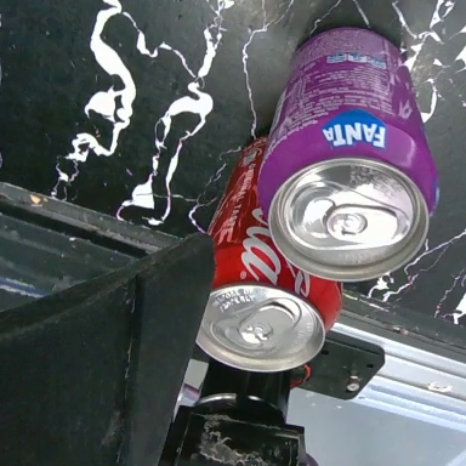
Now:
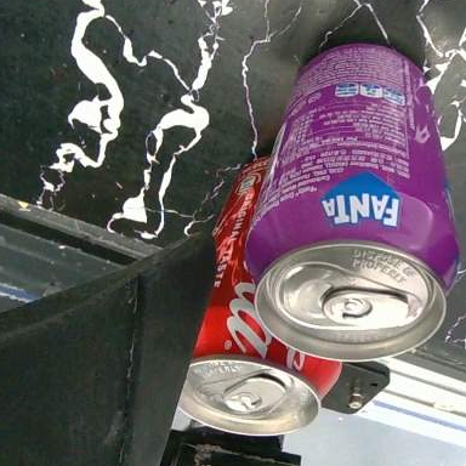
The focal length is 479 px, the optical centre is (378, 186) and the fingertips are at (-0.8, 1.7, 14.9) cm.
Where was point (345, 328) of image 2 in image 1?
[345, 247]
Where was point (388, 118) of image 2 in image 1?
[373, 75]
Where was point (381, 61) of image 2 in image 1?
[364, 39]
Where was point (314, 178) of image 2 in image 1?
[315, 115]
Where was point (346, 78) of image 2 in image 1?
[335, 50]
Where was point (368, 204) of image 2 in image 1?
[360, 130]
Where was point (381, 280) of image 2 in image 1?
[374, 196]
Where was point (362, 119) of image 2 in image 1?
[351, 76]
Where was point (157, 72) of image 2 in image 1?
[166, 62]
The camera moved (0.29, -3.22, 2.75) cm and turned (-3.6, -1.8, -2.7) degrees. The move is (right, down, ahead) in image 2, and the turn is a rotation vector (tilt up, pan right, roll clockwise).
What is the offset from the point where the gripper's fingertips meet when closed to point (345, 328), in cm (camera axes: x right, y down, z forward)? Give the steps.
In image 1: (345, 247)
Lens distortion: small
Corrected for the turn = (345, 247) rotated by (3.6, 1.8, 2.7) degrees = (358, 215)
Parallax in y = 215 − 328 = -113 px
Pixels from centre = 215 − 186 = 29 px
Depth = (focal length × move down − pixels from centre × move ahead) ÷ parallax = (479 × (-3.22) − 29 × 2.75) ÷ (-113) = (-1542.38 − 79.75) ÷ (-113) = -1622.13 ÷ (-113) = 14.4 cm
Right of the camera = (x − centre x) × depth ÷ focal length = (345 − 378) × 14.4 ÷ 479 = -1.0 cm
Down from the camera = (y − centre y) × depth ÷ focal length = (328 − 186) × 14.4 ÷ 479 = 4.3 cm
Offset = (right, down, depth) − fingertips = (-1.0, 4.3, 14.4) − (-0.8, 1.7, 14.9) = (-0.2, 2.6, -0.5) cm
Between the fingers? maybe
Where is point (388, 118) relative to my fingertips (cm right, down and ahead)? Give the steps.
In image 1: (373, 75)
Lens distortion: small
Corrected for the turn = (373, 75) rotated by (3.6, 1.8, 2.7) degrees = (394, 43)
Parallax in y = 43 − 118 = -75 px
Pixels from centre = 43 − 186 = -143 px
Depth = (focal length × move down − pixels from centre × move ahead) ÷ parallax = (479 × (-3.22) − (-143) × 2.75) ÷ (-75) = (-1542.38 − (-393.25)) ÷ (-75) = -1149.13 ÷ (-75) = 15.3 cm
Right of the camera = (x − centre x) × depth ÷ focal length = (388 − 378) × 15.3 ÷ 479 = 0.3 cm
Down from the camera = (y − centre y) × depth ÷ focal length = (118 − 186) × 15.3 ÷ 479 = -2.2 cm
Offset = (right, down, depth) − fingertips = (0.3, -2.2, 15.3) − (-0.8, 1.7, 14.9) = (1.1, -3.9, 0.4) cm
Between the fingers? no
